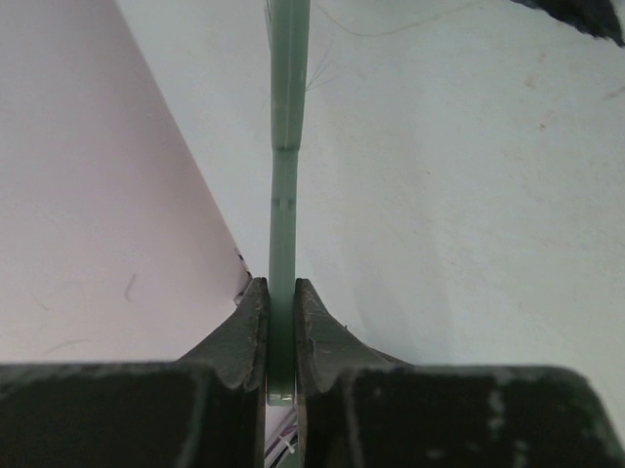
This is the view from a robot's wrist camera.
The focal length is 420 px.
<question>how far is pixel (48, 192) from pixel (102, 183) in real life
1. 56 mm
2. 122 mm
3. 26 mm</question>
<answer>1</answer>
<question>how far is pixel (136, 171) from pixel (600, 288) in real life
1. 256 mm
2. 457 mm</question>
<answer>2</answer>
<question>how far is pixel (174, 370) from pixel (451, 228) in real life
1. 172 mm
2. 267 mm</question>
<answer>2</answer>
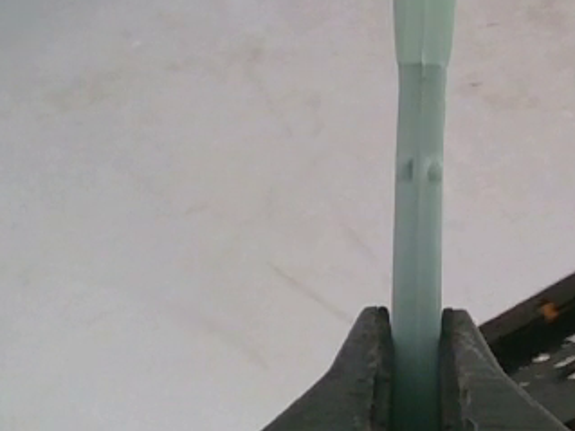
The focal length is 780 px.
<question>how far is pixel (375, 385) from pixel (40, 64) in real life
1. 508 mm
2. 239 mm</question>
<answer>2</answer>
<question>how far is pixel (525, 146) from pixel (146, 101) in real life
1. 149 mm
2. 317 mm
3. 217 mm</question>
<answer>1</answer>
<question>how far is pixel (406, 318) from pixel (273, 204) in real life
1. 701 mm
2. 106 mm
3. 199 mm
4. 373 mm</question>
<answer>3</answer>
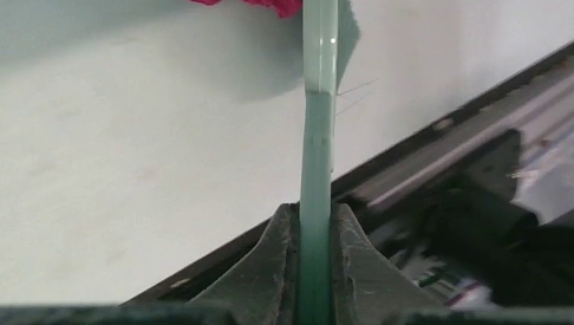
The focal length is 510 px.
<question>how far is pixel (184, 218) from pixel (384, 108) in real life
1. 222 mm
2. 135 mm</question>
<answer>2</answer>
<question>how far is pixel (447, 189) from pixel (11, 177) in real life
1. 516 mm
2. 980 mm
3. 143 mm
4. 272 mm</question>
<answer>4</answer>
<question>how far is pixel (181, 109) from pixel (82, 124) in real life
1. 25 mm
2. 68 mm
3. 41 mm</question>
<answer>3</answer>
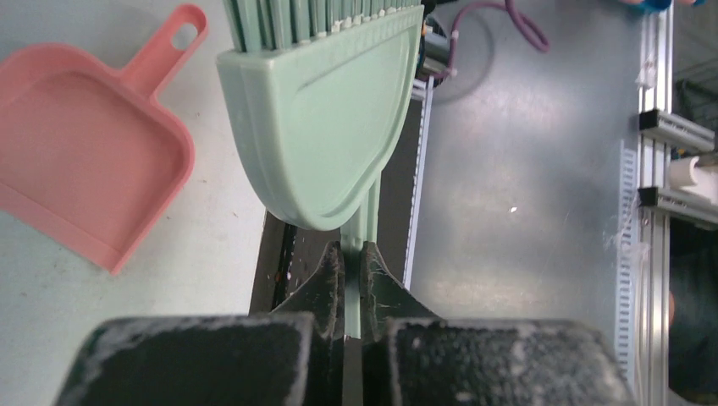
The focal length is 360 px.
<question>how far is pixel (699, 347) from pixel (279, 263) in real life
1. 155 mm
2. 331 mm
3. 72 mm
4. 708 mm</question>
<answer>4</answer>
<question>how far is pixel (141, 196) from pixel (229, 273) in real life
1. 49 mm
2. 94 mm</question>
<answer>2</answer>
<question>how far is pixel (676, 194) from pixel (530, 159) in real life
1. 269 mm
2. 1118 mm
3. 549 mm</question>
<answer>1</answer>
